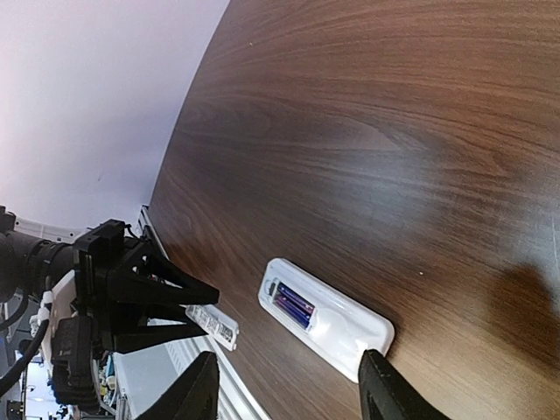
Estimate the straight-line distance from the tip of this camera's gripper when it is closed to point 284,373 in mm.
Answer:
178

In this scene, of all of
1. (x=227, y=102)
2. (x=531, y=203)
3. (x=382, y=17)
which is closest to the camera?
(x=531, y=203)

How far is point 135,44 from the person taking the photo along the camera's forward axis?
1.989 ft

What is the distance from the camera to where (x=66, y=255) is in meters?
0.182

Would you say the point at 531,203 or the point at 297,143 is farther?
the point at 297,143

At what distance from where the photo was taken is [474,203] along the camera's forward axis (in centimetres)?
15.4

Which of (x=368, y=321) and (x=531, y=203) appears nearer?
(x=531, y=203)

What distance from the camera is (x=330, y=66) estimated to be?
0.283 m

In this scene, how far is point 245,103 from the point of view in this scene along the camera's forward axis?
0.410m

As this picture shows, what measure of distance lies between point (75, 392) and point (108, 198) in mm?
707

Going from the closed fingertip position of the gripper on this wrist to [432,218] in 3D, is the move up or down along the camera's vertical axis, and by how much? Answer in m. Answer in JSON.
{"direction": "up", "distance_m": 0.048}

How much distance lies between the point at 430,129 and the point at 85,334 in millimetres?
252

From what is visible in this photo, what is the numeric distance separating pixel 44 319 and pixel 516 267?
0.850ft

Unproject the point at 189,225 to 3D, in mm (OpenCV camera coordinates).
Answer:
(-155, 28, 470)

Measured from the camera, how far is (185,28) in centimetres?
66.1

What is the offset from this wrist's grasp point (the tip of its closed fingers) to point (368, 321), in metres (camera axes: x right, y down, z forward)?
(0.053, 0.018, 0.084)

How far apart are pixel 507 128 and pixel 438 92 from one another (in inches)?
2.37

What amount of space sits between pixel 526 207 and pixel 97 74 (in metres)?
0.816

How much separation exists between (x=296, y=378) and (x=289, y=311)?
66mm

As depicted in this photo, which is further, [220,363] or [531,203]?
[220,363]

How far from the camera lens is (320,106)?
0.923 ft

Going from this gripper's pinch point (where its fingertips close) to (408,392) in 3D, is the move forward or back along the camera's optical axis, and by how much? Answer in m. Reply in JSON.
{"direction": "back", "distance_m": 0.030}

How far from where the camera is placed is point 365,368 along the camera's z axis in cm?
8.9

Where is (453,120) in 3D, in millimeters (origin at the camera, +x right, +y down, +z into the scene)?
(115, -59, 173)

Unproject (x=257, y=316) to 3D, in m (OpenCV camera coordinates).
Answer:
(-0.027, 0.110, 0.287)

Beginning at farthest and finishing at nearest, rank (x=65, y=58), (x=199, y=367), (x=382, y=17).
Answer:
(x=65, y=58) → (x=382, y=17) → (x=199, y=367)

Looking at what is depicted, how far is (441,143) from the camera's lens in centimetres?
17.8
